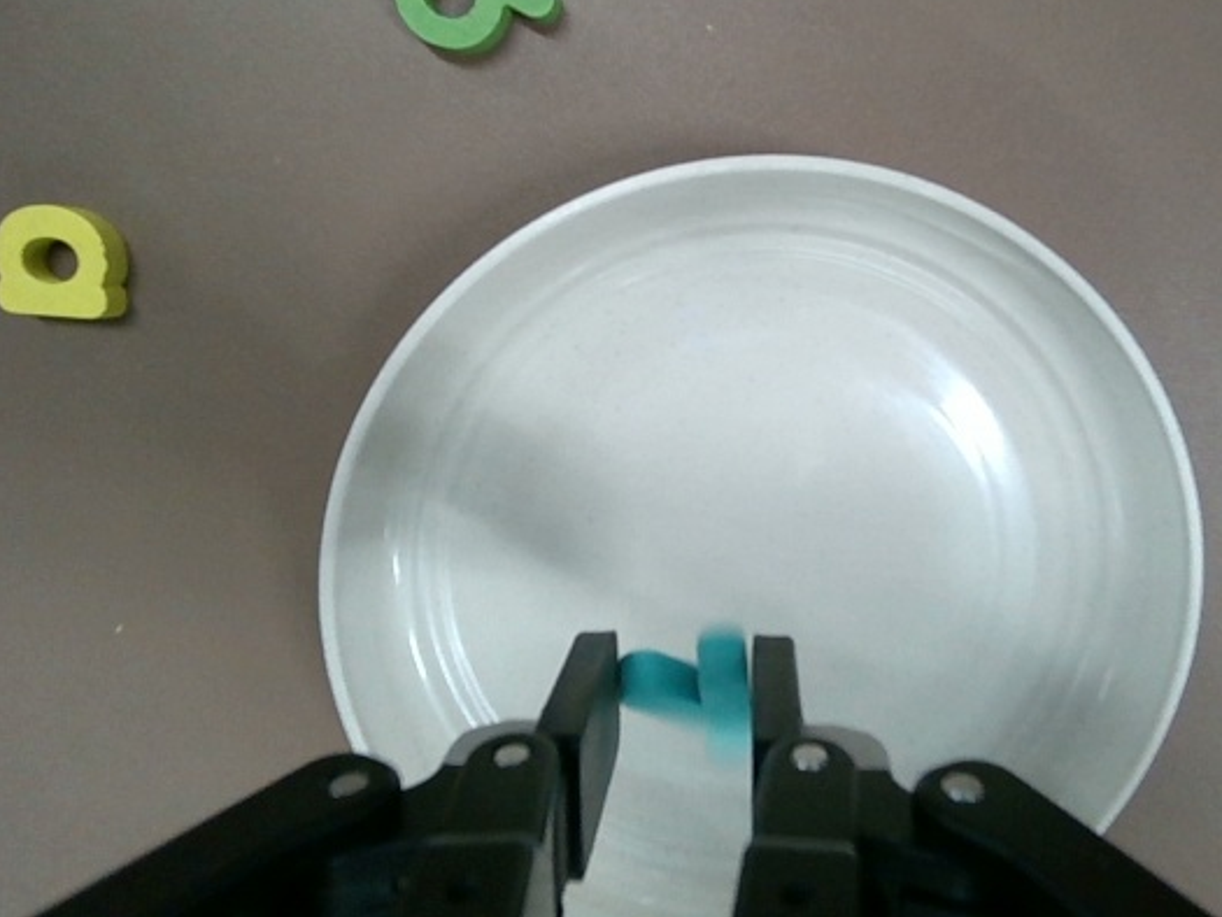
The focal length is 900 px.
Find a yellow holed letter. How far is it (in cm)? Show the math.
Pixel: (31, 231)
Edges: (62, 208), (62, 317)
Apparent size = 317 - 208 = 109 px
Physical size ≈ 2.5 cm
Distance = focal length * physical size / apparent size = 900 * 2.5 / 109 = 20.6 cm
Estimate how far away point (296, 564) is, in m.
0.220
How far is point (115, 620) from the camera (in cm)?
22.0
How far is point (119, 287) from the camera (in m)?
0.207
